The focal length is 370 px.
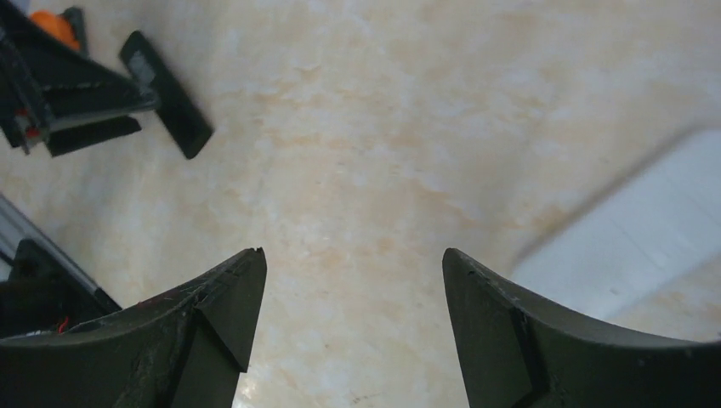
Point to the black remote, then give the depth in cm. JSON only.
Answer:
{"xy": [166, 93], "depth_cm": 35.6}

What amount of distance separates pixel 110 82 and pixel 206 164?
101 millimetres

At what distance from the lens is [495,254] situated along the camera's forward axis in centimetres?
24.5

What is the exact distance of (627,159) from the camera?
0.215 m

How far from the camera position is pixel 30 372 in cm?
4.6

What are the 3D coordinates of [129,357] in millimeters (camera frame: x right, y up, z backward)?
(-40, -26, -63)

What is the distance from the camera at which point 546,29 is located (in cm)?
23.4

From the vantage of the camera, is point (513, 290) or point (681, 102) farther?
point (681, 102)

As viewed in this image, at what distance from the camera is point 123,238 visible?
1.315ft

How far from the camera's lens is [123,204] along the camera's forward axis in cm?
40.2

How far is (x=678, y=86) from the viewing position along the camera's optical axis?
0.675 ft

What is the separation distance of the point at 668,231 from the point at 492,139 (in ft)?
0.357

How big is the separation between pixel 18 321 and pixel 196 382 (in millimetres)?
442

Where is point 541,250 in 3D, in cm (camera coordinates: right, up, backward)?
(10.9, -2.6, -22.0)

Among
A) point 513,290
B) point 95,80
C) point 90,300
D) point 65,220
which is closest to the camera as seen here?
point 513,290

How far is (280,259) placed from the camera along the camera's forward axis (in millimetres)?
315

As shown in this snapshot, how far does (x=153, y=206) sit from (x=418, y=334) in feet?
0.980

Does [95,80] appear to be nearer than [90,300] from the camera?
Yes
